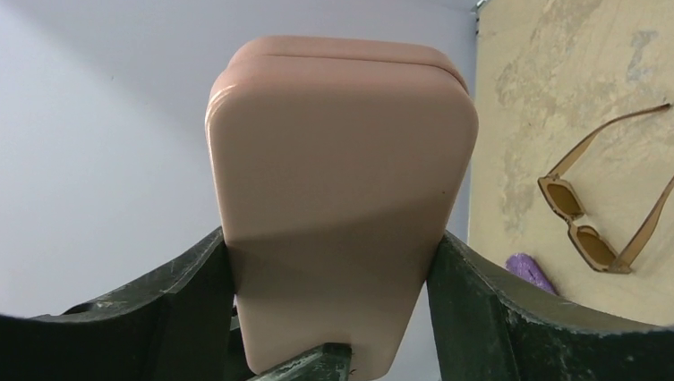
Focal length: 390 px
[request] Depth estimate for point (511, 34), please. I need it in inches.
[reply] 26.3 inches
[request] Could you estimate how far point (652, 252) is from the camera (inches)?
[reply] 14.8 inches
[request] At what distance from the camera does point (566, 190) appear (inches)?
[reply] 18.9 inches
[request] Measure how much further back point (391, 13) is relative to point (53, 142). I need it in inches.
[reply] 5.5 inches
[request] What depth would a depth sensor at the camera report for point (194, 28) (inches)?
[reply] 29.6 inches
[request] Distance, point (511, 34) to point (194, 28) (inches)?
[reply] 23.2 inches
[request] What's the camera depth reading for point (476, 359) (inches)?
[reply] 3.2 inches
